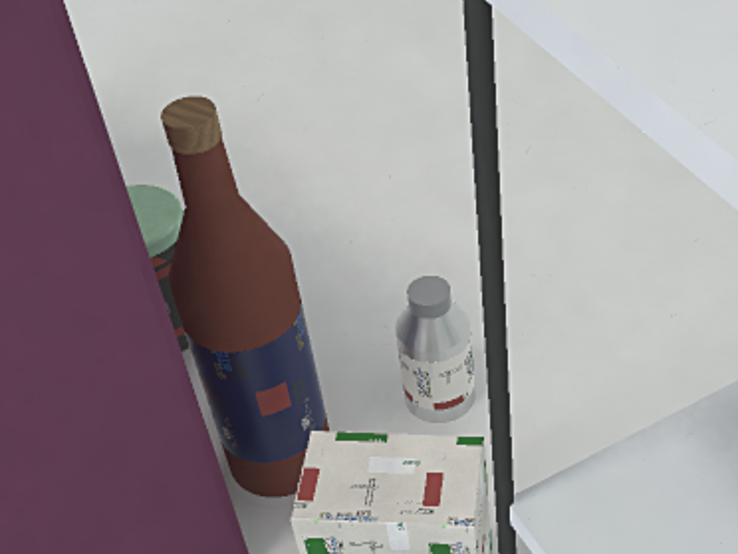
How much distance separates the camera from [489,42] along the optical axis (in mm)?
340

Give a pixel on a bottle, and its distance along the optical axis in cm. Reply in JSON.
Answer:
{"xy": [241, 312], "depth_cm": 71.3}

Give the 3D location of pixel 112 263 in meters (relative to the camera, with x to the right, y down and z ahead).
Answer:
(-0.124, -0.006, 0.588)

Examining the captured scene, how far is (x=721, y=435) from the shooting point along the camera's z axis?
50.4 cm

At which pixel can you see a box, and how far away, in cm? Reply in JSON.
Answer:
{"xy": [397, 547], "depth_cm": 64.0}

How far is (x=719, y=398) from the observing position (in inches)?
20.44

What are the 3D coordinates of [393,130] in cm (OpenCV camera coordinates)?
(2.4, -14.0, 114.1)

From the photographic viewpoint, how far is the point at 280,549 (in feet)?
2.637

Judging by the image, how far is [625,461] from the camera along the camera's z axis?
500mm

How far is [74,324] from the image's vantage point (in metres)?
0.590

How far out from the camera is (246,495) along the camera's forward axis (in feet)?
2.759

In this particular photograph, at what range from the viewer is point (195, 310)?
0.718 m
